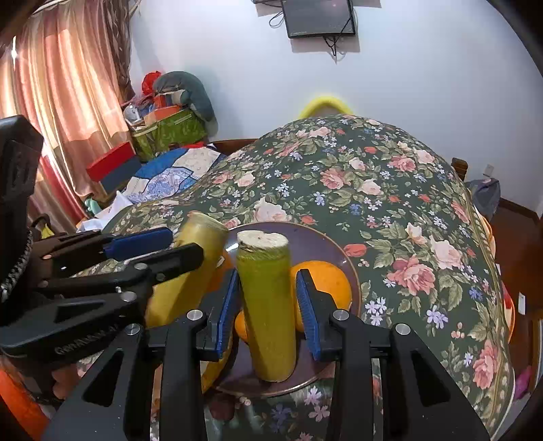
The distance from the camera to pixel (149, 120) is 1.223 meters.
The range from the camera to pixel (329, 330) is 0.070 meters.
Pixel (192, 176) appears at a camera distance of 0.843 meters.
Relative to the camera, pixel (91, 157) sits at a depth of 1.198 meters.
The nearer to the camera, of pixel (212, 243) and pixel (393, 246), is pixel (212, 243).
